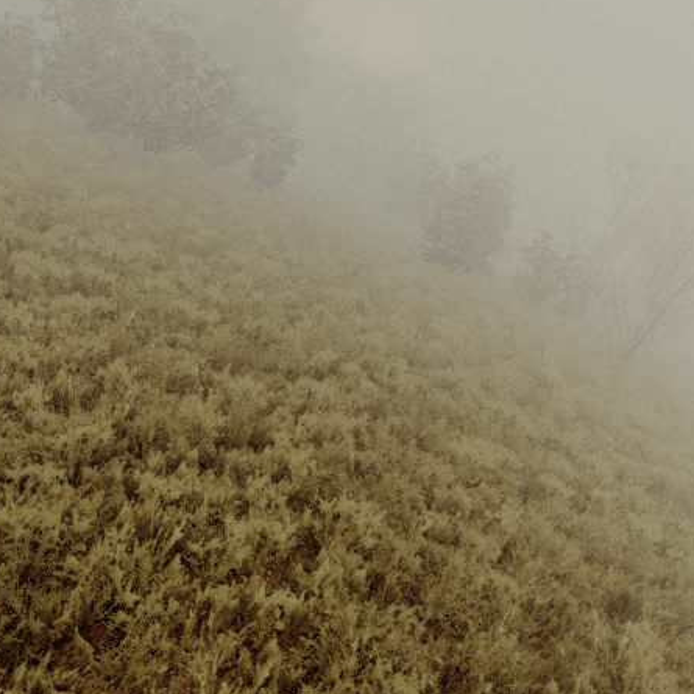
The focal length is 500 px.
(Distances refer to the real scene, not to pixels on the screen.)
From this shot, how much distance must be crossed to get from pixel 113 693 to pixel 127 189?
1515 centimetres

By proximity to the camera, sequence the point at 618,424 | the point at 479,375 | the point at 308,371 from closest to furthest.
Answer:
the point at 308,371 < the point at 479,375 < the point at 618,424

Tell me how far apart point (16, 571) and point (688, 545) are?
8195 mm

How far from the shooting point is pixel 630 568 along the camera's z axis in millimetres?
6296

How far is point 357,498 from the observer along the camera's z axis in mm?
5642

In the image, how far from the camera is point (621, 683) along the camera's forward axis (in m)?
5.08

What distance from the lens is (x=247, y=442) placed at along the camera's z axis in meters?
6.61

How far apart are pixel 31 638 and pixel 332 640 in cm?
204

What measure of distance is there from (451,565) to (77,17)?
2716cm

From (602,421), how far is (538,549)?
719cm

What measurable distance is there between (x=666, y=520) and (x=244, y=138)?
85.8ft

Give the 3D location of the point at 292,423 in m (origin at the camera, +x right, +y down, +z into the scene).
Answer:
(-0.68, 0.99, 6.91)

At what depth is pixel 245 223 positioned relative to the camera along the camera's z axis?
17.3 m

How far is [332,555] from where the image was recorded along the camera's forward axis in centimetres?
499

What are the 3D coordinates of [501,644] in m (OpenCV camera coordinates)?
(1.27, 2.39, 4.15)

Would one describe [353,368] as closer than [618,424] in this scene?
Yes

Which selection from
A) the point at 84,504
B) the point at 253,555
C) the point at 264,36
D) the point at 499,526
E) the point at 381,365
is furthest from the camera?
the point at 264,36

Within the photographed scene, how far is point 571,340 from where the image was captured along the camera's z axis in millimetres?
19892

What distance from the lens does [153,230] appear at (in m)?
12.5

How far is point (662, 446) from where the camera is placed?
11687 mm

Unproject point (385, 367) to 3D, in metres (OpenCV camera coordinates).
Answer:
(0.81, 0.37, 9.87)

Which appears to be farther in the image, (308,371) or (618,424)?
(618,424)
